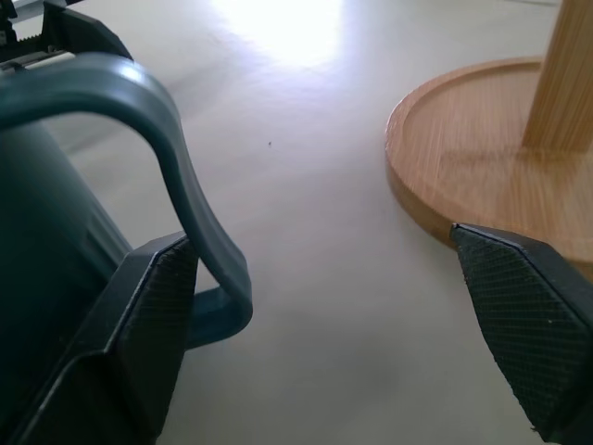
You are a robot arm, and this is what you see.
Between pixel [391, 227] and pixel [339, 127], the one more in the foreground is pixel [391, 227].
Checking pixel [299, 78] against pixel [90, 281], the one with less depth is pixel [90, 281].
A string stretched from pixel [90, 281] to the handle at pixel [186, 195] would measure 3.2 centimeters.
The handle at pixel [186, 195] appears at a camera distance of 6.1 centimeters.
Pixel [492, 89] is at a depth of 17.6 centimeters.
